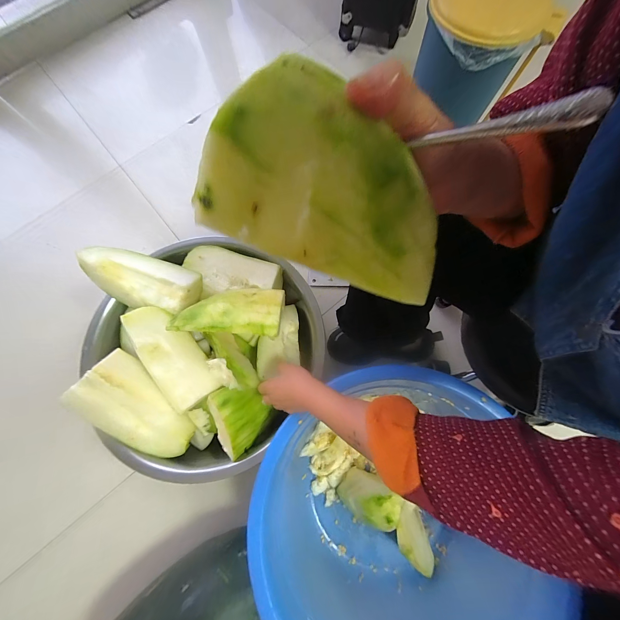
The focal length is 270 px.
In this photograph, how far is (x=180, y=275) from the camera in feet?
1.853

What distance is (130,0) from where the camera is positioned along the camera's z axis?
98.6 centimetres

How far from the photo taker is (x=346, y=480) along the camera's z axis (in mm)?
574

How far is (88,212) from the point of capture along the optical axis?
85.8cm

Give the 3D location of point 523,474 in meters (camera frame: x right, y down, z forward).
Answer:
(0.150, 0.116, 0.189)

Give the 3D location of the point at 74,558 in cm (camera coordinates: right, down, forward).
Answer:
(-55.1, 58.3, 63.0)

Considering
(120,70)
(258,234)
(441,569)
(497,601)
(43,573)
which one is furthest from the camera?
(120,70)

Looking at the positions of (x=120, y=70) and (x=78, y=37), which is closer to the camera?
(x=78, y=37)

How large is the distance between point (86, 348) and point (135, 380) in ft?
0.524

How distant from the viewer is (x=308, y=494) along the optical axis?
597 mm

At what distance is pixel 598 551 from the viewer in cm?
15.3

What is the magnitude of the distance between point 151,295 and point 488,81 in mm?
998

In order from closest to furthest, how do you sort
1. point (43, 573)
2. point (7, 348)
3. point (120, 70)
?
point (43, 573), point (7, 348), point (120, 70)

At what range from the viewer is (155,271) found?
1.829 ft

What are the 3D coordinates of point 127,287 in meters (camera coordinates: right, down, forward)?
(-0.379, -0.047, 0.557)

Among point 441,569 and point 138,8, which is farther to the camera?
point 138,8

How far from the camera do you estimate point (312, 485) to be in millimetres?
603

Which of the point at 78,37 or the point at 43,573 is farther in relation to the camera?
the point at 78,37

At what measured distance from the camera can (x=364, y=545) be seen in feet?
1.888

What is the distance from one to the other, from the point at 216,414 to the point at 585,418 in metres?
0.532

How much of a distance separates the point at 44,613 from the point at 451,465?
3.282 feet

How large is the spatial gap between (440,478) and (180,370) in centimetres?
47.0

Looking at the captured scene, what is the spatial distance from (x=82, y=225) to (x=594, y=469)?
1.191 meters
